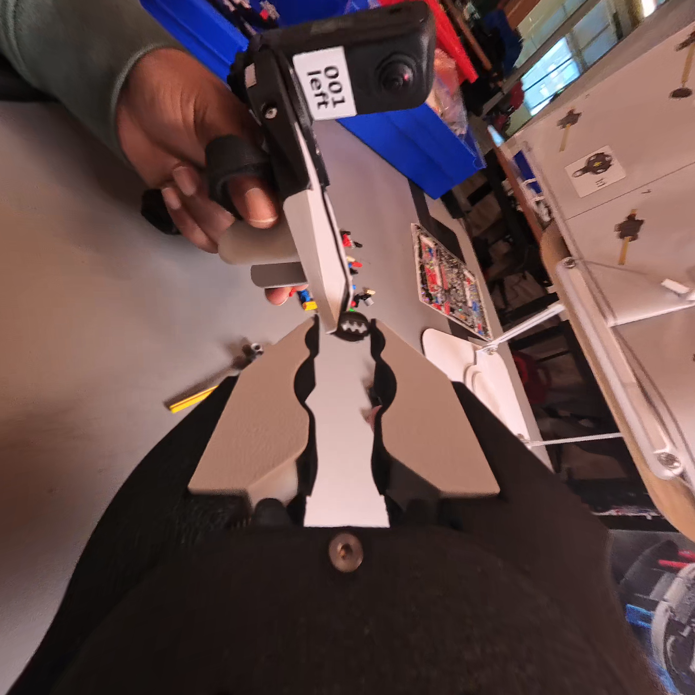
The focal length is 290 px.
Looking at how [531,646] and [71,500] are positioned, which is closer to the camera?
[531,646]

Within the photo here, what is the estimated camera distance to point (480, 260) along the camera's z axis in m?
1.942

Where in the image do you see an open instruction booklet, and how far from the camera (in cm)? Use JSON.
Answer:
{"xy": [451, 286], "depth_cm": 49.5}

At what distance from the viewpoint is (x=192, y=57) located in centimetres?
15.3

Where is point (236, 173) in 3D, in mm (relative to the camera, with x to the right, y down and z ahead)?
(-51, -79, 133)

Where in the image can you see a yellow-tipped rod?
[204, 394]

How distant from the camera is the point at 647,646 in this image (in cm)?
32.2

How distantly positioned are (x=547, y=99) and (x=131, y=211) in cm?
686.2

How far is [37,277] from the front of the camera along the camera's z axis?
158 mm

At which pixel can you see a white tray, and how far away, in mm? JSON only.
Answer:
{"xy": [481, 376], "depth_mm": 414}

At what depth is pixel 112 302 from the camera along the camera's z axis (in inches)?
6.90

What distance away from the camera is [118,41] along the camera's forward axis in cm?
14.4

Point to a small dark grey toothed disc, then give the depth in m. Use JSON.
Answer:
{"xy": [355, 327], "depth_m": 0.142}

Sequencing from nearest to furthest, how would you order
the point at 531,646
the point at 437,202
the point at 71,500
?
the point at 531,646 < the point at 71,500 < the point at 437,202

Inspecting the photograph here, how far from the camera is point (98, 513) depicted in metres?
0.139

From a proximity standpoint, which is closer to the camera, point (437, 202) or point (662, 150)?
point (662, 150)

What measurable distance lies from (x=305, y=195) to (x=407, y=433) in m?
0.111

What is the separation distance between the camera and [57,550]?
127 millimetres

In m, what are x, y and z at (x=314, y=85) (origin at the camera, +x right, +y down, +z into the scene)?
(-0.021, -0.162, 0.181)

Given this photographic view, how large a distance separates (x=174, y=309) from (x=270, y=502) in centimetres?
17.9

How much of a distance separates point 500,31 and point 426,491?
3.840 m
